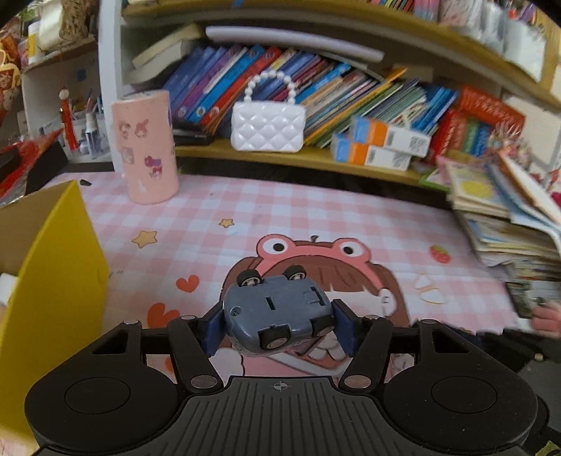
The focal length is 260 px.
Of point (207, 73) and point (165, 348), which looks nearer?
point (165, 348)

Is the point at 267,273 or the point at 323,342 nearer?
the point at 323,342

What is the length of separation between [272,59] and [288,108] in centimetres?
10.8

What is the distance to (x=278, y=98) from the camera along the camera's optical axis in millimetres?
420

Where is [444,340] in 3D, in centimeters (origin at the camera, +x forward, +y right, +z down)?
(7.7, 5.9, 3.6)

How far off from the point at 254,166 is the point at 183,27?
1.023 ft

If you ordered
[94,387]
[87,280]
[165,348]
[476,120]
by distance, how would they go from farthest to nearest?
[476,120], [87,280], [165,348], [94,387]

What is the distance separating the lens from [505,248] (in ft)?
0.91

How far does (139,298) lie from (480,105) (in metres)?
0.69

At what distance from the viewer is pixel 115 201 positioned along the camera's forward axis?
0.36m

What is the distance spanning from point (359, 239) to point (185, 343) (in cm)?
29.3

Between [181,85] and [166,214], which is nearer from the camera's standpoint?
[166,214]

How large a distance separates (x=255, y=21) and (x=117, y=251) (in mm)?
463

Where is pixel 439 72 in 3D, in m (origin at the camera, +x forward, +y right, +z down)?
(0.418, 0.352, -0.381)

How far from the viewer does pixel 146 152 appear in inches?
12.10

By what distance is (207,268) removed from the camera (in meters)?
0.27

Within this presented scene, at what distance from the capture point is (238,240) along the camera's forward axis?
31.5 centimetres

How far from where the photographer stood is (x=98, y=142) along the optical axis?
1.598 ft

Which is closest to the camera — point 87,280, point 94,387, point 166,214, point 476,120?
point 94,387

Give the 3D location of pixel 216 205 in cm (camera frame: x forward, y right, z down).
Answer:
(36.9, -9.5, -5.2)

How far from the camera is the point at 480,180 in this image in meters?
0.33

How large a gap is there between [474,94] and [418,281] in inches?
17.23

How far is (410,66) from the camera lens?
0.40 m
